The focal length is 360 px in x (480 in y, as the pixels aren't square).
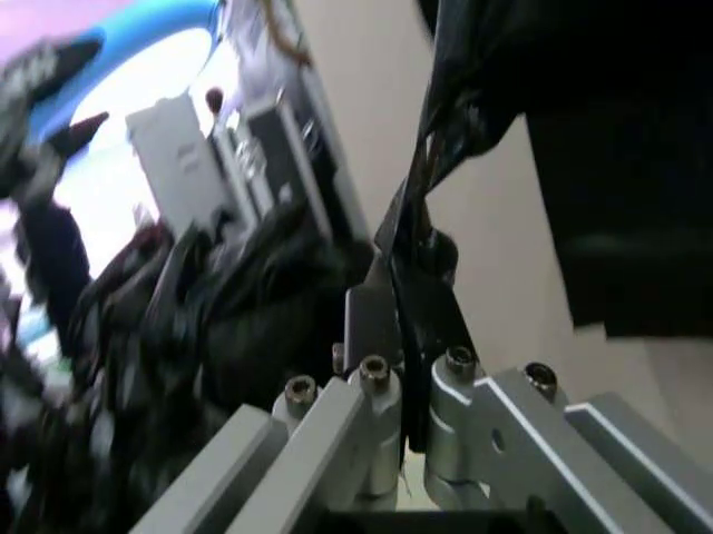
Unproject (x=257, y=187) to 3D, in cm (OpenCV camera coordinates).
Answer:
(-30.7, -19.4, 117.4)

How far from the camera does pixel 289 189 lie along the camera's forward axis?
1203 mm

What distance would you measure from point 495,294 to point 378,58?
31.2 cm

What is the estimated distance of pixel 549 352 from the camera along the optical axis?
17.15 inches

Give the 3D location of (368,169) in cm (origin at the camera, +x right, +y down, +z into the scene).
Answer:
(2.9, -13.5, 66.9)

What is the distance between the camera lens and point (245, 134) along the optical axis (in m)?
1.163

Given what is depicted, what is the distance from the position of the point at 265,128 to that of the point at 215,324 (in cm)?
64.1

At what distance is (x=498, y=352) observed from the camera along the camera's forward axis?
51.5cm

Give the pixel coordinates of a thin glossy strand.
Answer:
(445, 121)

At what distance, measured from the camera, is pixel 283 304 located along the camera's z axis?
0.709m

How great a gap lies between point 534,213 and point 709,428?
206 mm

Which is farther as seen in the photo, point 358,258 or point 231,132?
point 231,132

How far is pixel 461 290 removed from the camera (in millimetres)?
548

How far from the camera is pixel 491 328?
0.514m

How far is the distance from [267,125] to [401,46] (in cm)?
77.1

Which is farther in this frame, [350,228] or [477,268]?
[350,228]

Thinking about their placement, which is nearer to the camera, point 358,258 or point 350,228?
point 358,258

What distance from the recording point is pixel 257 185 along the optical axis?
117.4 centimetres
